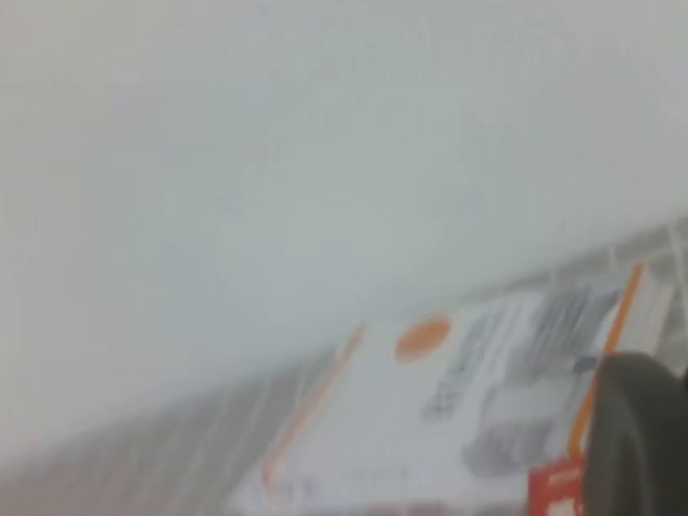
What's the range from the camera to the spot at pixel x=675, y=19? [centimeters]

roughly 60.6 cm

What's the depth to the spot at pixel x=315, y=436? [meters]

roughly 0.713 m

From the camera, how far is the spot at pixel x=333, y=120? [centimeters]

roughly 68.0 cm

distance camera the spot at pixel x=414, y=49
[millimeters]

roughly 641 mm

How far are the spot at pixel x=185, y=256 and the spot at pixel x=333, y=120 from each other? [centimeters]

roughly 17.4 cm

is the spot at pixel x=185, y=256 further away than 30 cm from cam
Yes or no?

yes

